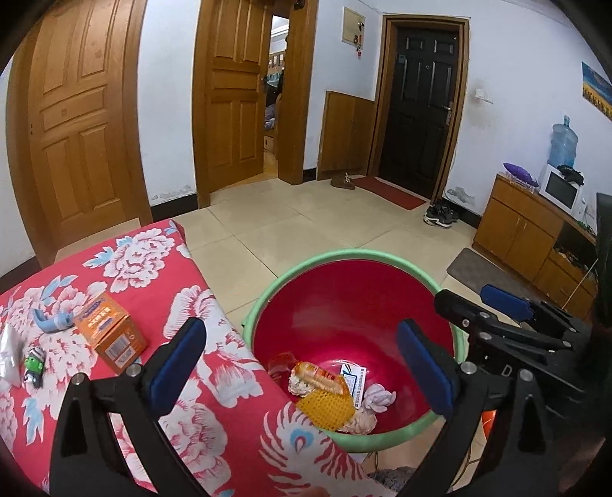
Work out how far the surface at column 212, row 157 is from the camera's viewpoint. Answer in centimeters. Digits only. 165.8
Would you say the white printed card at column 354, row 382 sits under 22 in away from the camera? Yes.
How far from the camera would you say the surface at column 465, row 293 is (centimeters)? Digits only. 102.0
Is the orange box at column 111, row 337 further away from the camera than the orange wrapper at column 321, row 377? No.
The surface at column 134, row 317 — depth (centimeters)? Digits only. 18.2
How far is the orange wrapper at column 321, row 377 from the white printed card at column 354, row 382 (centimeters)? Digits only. 7.5
